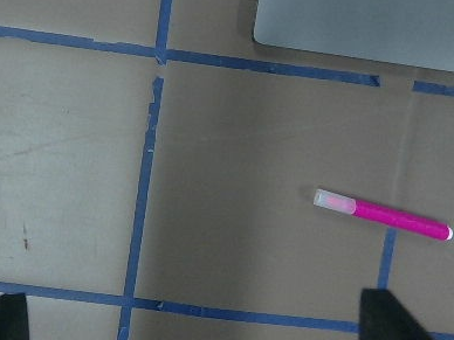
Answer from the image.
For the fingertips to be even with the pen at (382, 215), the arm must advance 33.7 centimetres.
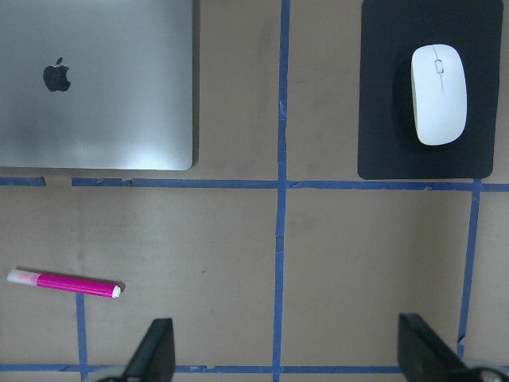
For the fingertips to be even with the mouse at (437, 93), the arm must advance 26.6 centimetres.
